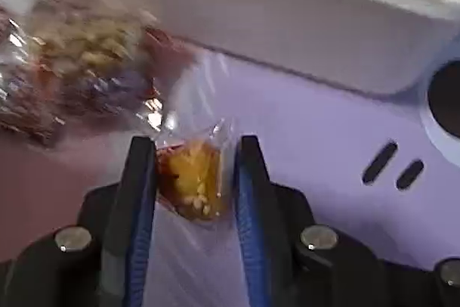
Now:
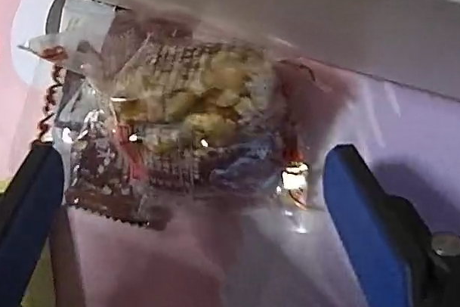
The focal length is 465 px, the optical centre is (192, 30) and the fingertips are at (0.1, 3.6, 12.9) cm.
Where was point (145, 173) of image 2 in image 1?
[50, 96]
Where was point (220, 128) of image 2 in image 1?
[104, 63]
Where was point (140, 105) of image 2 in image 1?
[53, 45]
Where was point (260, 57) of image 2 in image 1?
[135, 19]
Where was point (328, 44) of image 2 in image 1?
[178, 15]
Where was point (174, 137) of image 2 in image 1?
[74, 67]
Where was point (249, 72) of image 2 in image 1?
[126, 29]
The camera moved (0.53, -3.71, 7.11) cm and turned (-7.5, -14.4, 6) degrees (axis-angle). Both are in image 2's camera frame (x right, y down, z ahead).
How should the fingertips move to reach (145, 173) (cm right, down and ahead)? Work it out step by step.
Same point in image 1: (50, 96)
Lens distortion: small
Without the rotation = (50, 96) rotated by (7.5, 14.4, -6) degrees = (176, 41)
Parallax in y = 41 − 173 = -132 px
Pixels from centre = 41 − 30 = 11 px
Depth = (focal length × move down − pixels from centre × move ahead) / parallax = (465 × (-3.71) − 11 × 7.11) / (-132) = (-1725.15 − 78.21) / (-132) = -1803.36 / (-132) = 13.7 cm
Right of the camera ≈ -1.5 cm
Down from the camera ≈ 4.4 cm
Offset = (right, down, depth) − fingertips = (-1.5, 4.4, 13.7) − (0.1, 3.6, 12.9) = (-1.6, 0.8, 0.8) cm
Would closing now pinch that exact spot? maybe
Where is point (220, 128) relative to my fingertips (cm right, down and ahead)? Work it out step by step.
Same point in image 1: (104, 63)
Lens distortion: small
Without the rotation = (104, 63) rotated by (7.5, 14.4, -6) degrees = (223, 5)
Parallax in y = 5 − 128 = -123 px
Pixels from centre = 5 − 30 = -25 px
Depth = (focal length × move down − pixels from centre × move ahead) / parallax = (465 × (-3.71) − (-25) × 7.11) / (-123) = (-1725.15 − (-177.75)) / (-123) = -1547.4 / (-123) = 12.6 cm
Right of the camera = (x − centre x) × depth / focal length = (220 − 192) × 12.6 / 465 = 0.8 cm
Down from the camera = (y − centre y) × depth / focal length = (128 − 30) × 12.6 / 465 = 2.7 cm
Offset = (right, down, depth) − fingertips = (0.8, 2.7, 12.6) − (0.1, 3.6, 12.9) = (0.7, -0.9, -0.3) cm
Would closing now pinch that exact spot? maybe
